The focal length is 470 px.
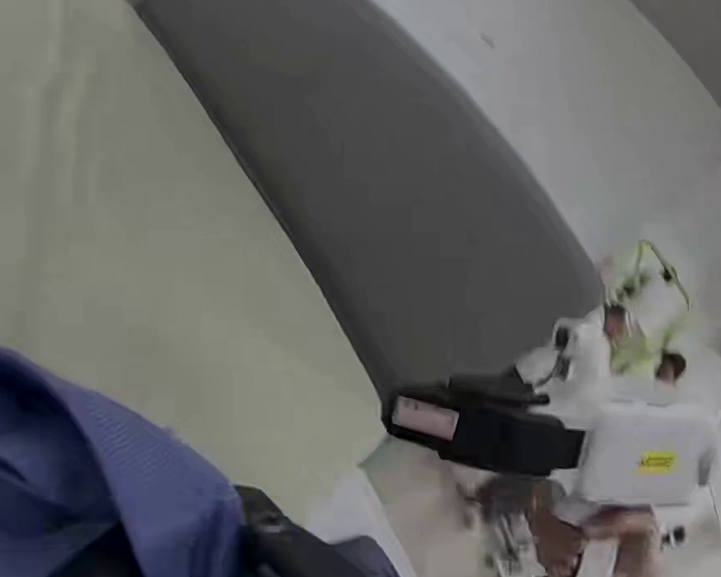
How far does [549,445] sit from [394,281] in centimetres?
67.1

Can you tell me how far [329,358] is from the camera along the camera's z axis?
832 mm

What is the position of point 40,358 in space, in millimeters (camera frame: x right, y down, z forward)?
(-239, 56, 296)

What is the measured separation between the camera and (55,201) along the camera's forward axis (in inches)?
16.13

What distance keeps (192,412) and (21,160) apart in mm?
326

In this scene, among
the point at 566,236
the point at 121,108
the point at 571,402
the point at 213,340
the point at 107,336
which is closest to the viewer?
the point at 571,402

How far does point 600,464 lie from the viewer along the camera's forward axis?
0.930 ft

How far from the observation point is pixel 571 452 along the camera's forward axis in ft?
0.948

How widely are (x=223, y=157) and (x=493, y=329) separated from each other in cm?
66.9

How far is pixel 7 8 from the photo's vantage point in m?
0.526

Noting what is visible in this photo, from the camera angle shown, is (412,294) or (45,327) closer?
(45,327)

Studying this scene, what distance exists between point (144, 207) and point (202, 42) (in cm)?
75.0

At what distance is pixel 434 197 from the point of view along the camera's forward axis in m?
0.930

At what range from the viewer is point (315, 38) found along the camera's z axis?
0.994m

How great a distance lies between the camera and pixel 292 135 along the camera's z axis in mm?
1007

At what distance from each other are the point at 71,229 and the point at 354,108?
70.8 centimetres

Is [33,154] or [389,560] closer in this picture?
[33,154]

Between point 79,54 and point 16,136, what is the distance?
0.376 m

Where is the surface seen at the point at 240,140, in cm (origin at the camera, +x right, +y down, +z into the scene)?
(-26.8, -34.9, 104.4)

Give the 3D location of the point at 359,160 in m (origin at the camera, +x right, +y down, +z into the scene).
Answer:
(0.006, -0.263, 0.968)

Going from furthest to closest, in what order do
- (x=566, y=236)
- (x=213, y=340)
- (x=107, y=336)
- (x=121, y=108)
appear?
(x=566, y=236) → (x=121, y=108) → (x=213, y=340) → (x=107, y=336)

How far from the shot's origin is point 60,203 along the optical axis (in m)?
0.415

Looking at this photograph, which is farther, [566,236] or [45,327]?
[566,236]
